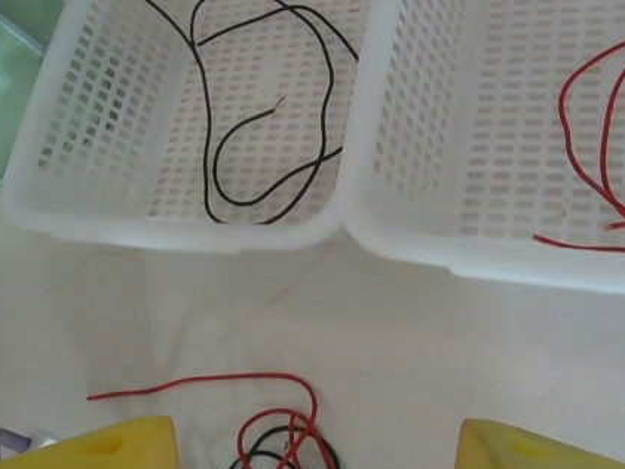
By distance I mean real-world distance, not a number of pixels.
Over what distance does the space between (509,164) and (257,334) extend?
0.668 feet

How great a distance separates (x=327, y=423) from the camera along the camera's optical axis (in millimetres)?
369

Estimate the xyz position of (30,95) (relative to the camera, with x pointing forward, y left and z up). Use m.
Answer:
(0.466, 0.227, 0.112)

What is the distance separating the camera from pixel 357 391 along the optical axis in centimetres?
36.9

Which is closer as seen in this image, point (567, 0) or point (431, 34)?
point (431, 34)

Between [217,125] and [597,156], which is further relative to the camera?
[217,125]

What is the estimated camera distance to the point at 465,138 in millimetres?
387

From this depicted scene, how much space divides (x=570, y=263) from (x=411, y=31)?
0.559ft

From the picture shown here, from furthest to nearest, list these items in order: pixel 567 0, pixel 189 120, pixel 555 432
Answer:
1. pixel 189 120
2. pixel 567 0
3. pixel 555 432

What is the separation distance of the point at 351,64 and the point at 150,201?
7.67 inches

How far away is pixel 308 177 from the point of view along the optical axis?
42.6 centimetres

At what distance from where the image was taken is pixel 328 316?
0.393 metres

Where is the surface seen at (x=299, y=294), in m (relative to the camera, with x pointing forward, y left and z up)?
(0.406, 0.009, -0.042)

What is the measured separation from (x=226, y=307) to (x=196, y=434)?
0.293 feet

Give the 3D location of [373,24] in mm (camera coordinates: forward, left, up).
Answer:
(322, -33, 116)

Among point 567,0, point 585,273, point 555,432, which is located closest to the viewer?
point 585,273

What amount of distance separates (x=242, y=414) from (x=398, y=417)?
0.107m

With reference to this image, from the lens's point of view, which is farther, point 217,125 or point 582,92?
point 217,125

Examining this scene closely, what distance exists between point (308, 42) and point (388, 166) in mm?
200

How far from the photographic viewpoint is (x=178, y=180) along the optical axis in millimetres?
474

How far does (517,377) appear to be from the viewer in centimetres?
33.6

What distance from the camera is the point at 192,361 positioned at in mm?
421

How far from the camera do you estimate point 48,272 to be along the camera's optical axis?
505 mm
